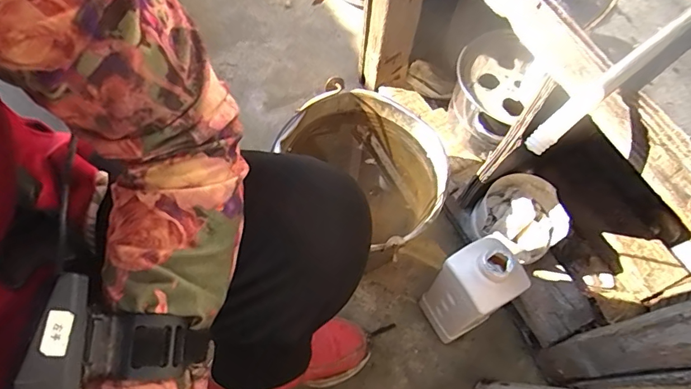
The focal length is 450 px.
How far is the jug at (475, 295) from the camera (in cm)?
60.0
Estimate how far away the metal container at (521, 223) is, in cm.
66.8
